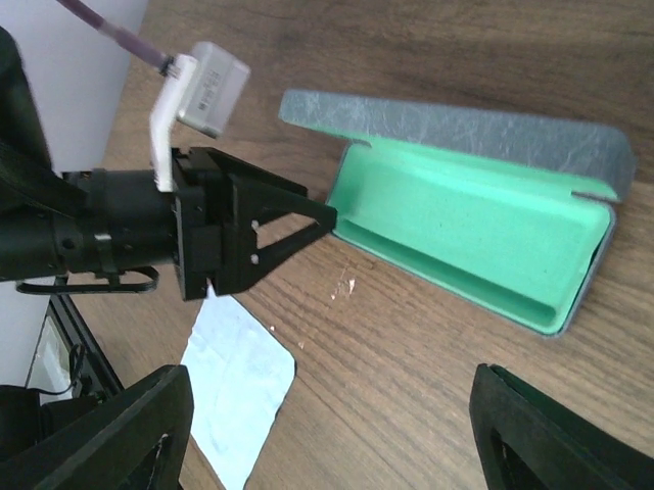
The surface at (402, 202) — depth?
Roughly 10.0 inches.
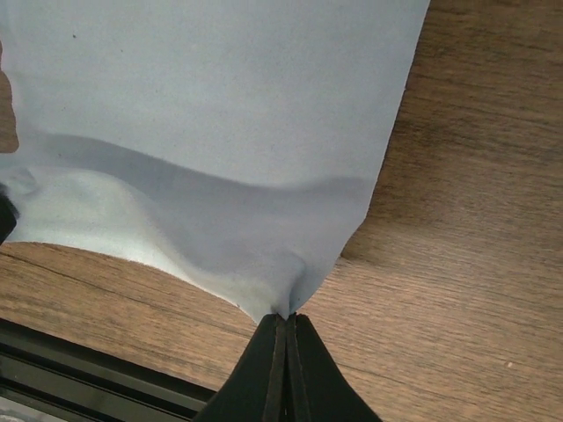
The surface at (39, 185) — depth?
Roughly 5.1 inches.
